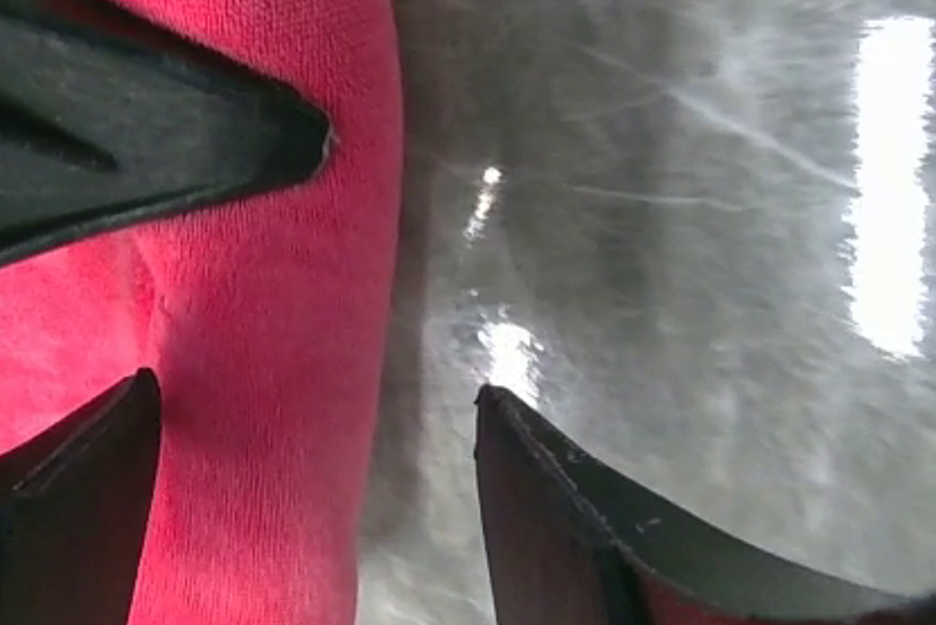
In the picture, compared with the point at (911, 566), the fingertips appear higher.
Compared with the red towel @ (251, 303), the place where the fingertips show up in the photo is lower.
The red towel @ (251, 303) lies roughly 1.9 cm from the fingertips.
